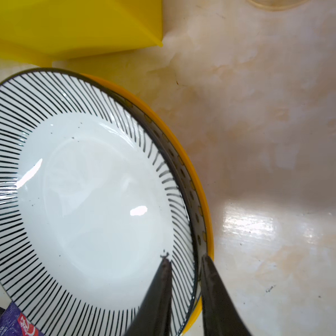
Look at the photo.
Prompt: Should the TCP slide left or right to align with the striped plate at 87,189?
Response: left

